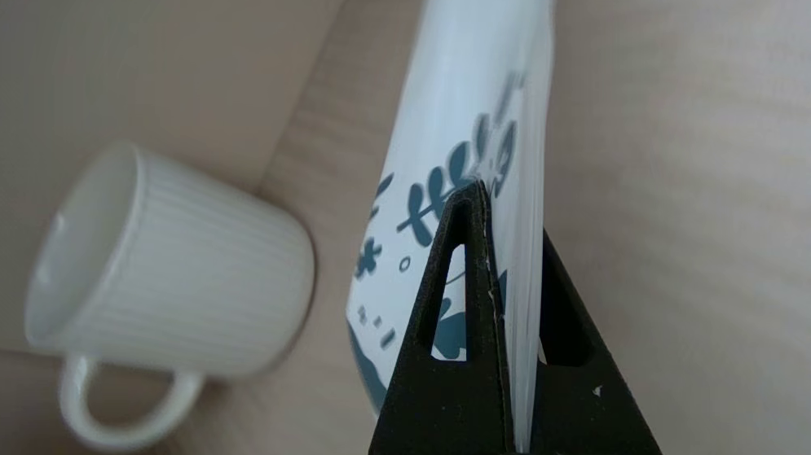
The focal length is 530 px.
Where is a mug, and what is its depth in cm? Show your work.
Pixel: (188, 285)
Edges: (95, 450), (219, 180)
Size in pixels = √((219 − 95)² + (450 − 180)²) = 297 px
Physical size ≈ 12.7 cm
Distance from the camera = focal length × physical size ÷ size in pixels = 530 × 12.7 ÷ 297 = 22.7 cm
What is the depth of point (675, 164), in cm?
17.5
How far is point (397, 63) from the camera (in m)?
0.28
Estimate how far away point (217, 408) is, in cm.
28.6
